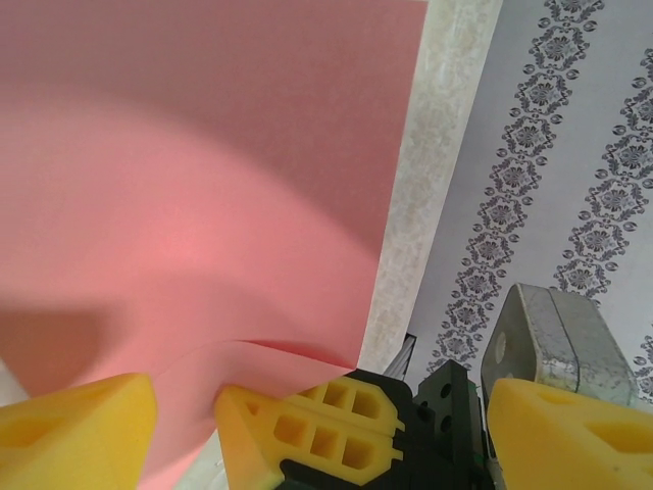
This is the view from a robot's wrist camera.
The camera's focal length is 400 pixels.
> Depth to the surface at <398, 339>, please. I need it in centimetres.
58.3 cm
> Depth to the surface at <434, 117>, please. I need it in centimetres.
37.6 cm
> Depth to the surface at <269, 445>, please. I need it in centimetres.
11.3 cm
